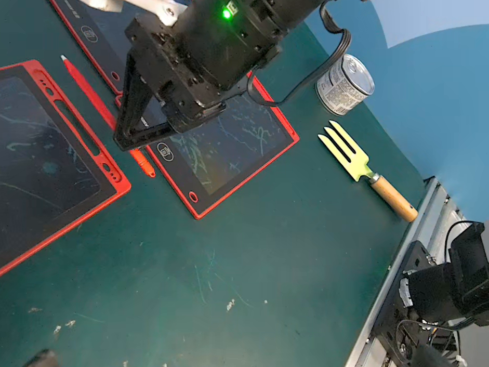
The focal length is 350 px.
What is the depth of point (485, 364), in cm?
49.6
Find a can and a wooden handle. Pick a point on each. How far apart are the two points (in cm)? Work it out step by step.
Can: at (344, 84), depth ≈ 53.4 cm
Wooden handle: at (395, 198), depth ≈ 52.7 cm
Offset in the image plane ≈ 17.9 cm
Depth offset = 53.4 - 52.7 = 0.7 cm
Distance = √(offset in the image plane² + depth offset²) = √(17.9² + 0.7²) = 17.9 cm
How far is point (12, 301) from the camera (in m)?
0.231
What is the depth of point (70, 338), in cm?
24.0
